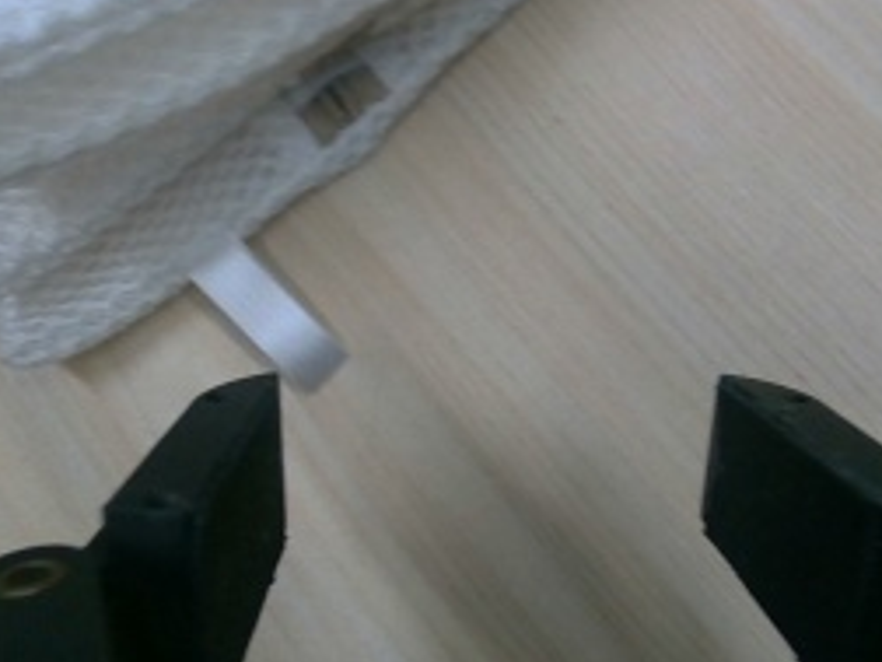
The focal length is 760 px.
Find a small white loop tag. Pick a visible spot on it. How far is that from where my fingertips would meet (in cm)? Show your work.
Where the fingertips would meet: pixel (489, 425), depth ≈ 11.2 cm
Small white loop tag: pixel (253, 299), depth ≈ 14.5 cm
Forward = object depth - fingertip depth = 14.5 - 11.2 = 3.3 cm
Right of the fingertips ≈ -4.2 cm
Down from the fingertips ≈ -2.2 cm
Distance = √(forward² + right² + down²) = √(3.3² + (-4.2)² + (-2.2)²) = 5.8 cm
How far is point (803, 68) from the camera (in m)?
0.138
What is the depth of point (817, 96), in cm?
13.7
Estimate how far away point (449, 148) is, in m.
0.144
